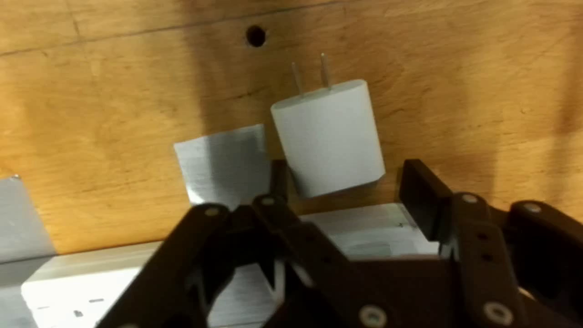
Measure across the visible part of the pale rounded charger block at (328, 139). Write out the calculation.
Physical size ≈ 4.1 cm
Edge pixels: (284, 151), (375, 127)
Size in the image = √((375 - 284)² + (151 - 127)²) = 94 px
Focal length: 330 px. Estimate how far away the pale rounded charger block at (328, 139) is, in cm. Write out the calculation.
Depth = focal length × physical size / size in the image = 330 × 4.1 / 94 = 14.4 cm
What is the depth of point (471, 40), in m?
0.158
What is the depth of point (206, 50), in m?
0.158
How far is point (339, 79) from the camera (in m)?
0.162
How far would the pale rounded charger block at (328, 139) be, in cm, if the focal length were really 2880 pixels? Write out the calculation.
Depth = focal length × physical size / size in the image = 2880 × 4.1 / 94 = 125.6 cm
